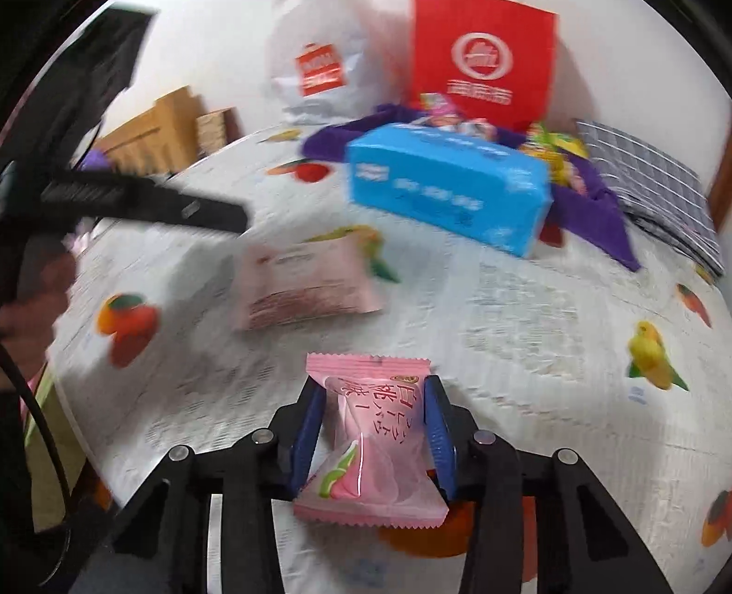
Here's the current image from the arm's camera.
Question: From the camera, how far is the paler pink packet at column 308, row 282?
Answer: 0.153 metres

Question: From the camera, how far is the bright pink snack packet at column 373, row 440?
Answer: 0.086 metres

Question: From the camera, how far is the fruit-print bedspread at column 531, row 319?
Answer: 0.153 metres

